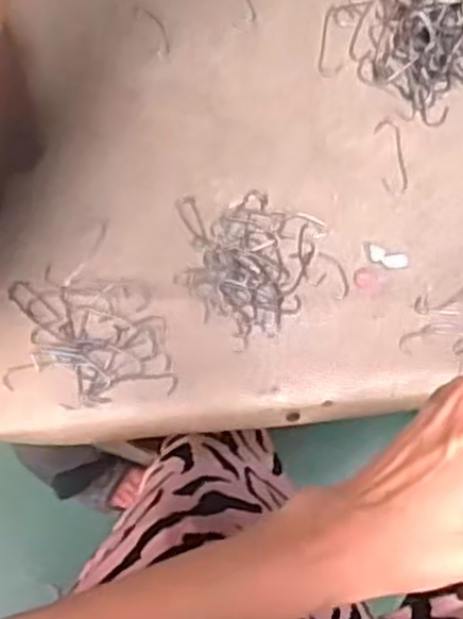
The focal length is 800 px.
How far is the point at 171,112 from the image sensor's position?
19.49 inches

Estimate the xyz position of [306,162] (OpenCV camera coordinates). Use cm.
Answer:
(4.5, -8.3, 48.2)

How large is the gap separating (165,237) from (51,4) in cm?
15.5

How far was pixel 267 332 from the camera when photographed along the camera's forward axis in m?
0.46

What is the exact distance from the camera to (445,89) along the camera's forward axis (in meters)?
0.49

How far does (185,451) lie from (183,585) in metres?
0.38

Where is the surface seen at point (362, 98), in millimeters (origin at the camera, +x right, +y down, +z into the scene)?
(80, -123, 491)

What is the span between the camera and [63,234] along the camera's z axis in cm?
47.9

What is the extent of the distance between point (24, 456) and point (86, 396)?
572 millimetres

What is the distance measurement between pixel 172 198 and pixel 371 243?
4.55 inches

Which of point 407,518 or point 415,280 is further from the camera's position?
point 415,280

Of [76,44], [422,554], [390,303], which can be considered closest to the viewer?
[422,554]

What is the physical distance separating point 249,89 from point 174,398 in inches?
7.31

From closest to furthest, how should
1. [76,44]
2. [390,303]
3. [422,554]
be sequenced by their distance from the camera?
[422,554] < [390,303] < [76,44]

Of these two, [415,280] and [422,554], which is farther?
[415,280]

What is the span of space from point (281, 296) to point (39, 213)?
0.14 metres

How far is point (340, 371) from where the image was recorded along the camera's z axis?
448 mm

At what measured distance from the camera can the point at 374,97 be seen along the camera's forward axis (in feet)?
1.61

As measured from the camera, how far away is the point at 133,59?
50.5 cm

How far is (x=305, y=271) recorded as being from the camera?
46.5 centimetres

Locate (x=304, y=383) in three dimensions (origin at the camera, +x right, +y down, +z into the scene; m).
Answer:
(0.041, 0.042, 0.449)

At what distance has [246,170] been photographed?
483mm

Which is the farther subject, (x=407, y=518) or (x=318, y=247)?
(x=318, y=247)
